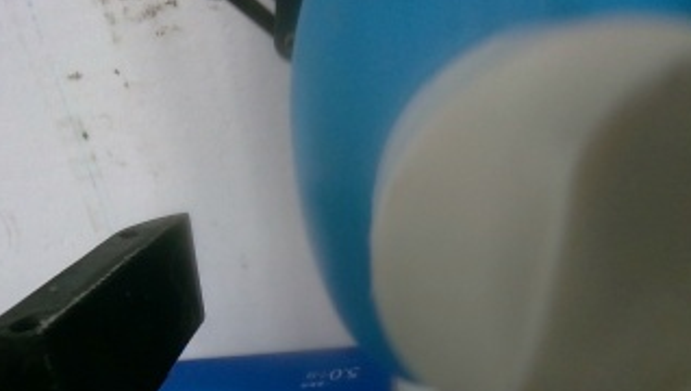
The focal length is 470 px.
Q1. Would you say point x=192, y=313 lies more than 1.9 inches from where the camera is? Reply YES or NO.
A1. YES

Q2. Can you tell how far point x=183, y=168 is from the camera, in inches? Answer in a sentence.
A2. From the lens, point x=183, y=168 is about 10.9 inches away.

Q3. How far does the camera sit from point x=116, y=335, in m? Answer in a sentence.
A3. The camera sees point x=116, y=335 at a depth of 0.074 metres.

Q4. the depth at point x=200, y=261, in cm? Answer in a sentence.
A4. From the viewpoint of this photo, point x=200, y=261 is 29.4 centimetres away.

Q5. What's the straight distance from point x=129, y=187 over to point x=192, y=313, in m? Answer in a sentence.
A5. The estimated distance from point x=192, y=313 to point x=129, y=187 is 0.213 metres.

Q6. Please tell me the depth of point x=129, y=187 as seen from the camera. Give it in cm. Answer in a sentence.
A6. Point x=129, y=187 is at a depth of 28.4 centimetres.

